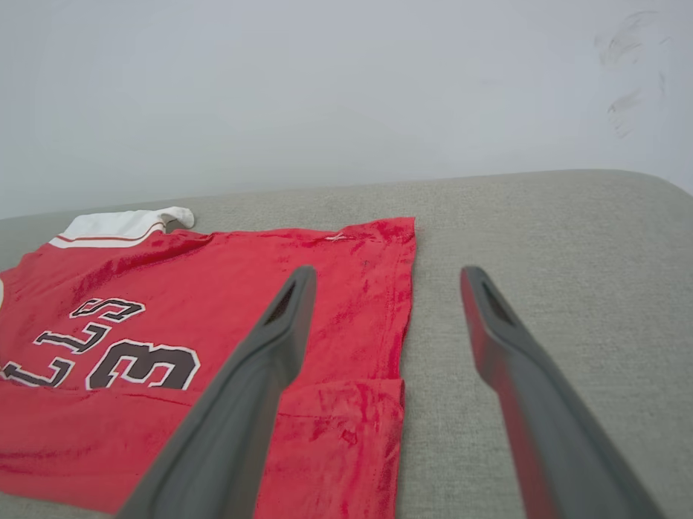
[request] Please report the distance between the lens and the point at column 22, row 415. In centimeters, please.
[reply] 25.5 centimetres
[request] Could you estimate how far the point at column 369, row 398 is from the camera in centimeters?
[reply] 21.4 centimetres
[request] Checking: how far is the point at column 633, row 33 from the point at column 240, row 307 in centimeters?
[reply] 61.4 centimetres
[request] How far does the camera sit from the point at column 633, row 33 in centimeters?
[reply] 45.1 centimetres
[request] Find the depth of the point at column 143, row 305. In centimeters, please.
[reply] 32.1 centimetres
[request] Estimate depth: the point at column 61, row 333. In centimeters, please.
[reply] 31.1 centimetres
[request] Are the camera and the point at column 539, row 142 separated by more than 100 centimetres?
[reply] Nope
